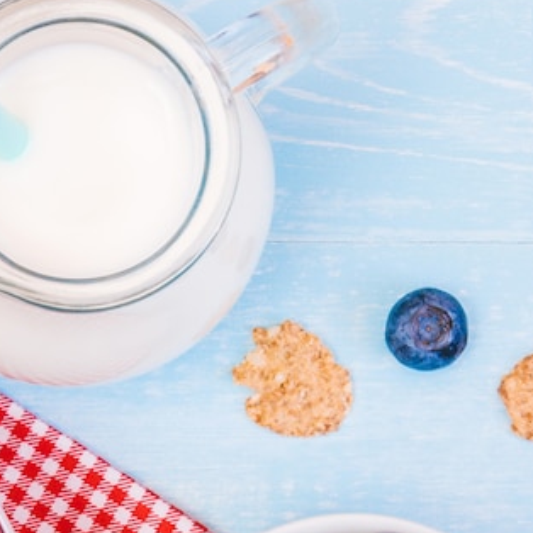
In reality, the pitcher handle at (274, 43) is 1.3cm wide.
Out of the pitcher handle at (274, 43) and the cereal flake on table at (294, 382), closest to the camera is the pitcher handle.
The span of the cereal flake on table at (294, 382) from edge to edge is 2.2cm.
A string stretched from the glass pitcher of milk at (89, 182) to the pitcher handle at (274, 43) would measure 4.2cm.
